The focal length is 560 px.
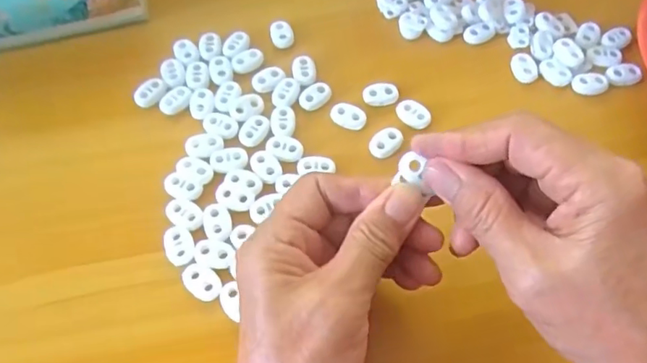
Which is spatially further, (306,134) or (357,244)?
(306,134)

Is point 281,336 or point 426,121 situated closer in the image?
point 281,336

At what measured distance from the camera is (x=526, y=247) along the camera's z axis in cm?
21.4

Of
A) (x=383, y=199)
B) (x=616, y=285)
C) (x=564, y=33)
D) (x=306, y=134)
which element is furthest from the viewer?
(x=564, y=33)

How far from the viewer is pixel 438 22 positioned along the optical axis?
0.381m

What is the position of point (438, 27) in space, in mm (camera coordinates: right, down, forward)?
(79, -105, 380)

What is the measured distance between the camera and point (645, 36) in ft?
1.156

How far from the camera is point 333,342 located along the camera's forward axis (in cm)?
21.7

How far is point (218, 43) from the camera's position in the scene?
378 millimetres

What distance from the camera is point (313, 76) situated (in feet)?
1.195

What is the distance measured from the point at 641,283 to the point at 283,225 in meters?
0.138

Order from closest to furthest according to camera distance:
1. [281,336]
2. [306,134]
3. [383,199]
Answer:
[281,336] < [383,199] < [306,134]

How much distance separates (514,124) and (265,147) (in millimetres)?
161

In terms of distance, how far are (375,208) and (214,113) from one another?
0.491 ft

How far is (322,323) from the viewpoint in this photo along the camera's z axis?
0.218m

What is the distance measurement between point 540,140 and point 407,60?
18.0 centimetres

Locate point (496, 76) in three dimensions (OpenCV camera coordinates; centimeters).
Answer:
(11.4, -7.0, 37.0)

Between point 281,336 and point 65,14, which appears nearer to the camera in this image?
point 281,336

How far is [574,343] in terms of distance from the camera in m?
0.209

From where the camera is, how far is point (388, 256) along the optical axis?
9.37 inches

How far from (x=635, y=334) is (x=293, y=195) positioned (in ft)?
0.470

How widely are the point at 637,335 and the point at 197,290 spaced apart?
0.665 feet

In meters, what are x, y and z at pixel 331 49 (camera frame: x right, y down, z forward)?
(0.006, -0.091, 0.384)
